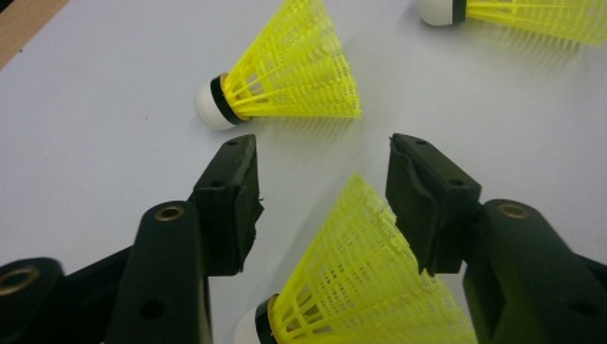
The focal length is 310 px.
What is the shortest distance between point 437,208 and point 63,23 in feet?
0.960

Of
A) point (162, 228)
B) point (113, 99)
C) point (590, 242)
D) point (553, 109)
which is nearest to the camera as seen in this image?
point (162, 228)

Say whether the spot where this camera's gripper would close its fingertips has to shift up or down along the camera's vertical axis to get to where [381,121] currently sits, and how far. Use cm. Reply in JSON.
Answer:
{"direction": "up", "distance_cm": 3.3}

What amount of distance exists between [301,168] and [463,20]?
0.372 ft

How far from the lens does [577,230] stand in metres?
0.130

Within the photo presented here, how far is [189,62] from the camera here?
0.652ft

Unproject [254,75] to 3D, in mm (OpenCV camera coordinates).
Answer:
(-22, -44, 143)

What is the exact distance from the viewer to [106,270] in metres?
0.067

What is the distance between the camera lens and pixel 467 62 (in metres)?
0.167

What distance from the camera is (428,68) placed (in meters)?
0.169

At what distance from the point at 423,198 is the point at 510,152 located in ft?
0.311

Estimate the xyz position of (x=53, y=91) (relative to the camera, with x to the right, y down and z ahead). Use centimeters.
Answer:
(-17.0, -5.5, 21.0)

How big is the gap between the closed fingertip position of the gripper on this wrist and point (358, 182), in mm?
40

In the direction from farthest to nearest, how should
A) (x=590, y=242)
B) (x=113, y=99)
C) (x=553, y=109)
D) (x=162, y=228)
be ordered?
(x=113, y=99)
(x=553, y=109)
(x=590, y=242)
(x=162, y=228)

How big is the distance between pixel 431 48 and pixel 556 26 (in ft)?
0.183

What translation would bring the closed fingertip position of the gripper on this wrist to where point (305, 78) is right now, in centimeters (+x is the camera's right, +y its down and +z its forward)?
(-0.9, -4.8, 2.5)

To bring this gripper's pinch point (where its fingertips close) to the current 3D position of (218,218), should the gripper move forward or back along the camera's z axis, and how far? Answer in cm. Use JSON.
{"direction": "back", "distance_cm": 3.4}

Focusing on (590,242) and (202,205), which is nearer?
(202,205)

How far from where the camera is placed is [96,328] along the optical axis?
0.213ft

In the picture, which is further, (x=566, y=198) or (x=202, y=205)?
(x=566, y=198)

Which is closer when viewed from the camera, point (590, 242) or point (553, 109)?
point (590, 242)

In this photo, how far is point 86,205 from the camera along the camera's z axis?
17.3 cm

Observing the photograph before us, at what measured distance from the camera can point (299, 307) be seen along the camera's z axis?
4.31 inches

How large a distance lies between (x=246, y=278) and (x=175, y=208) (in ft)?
0.262

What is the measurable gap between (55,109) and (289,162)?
166mm

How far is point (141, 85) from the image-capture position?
0.651 ft

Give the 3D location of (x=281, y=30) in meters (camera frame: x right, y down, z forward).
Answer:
(-0.009, -0.060, 0.132)
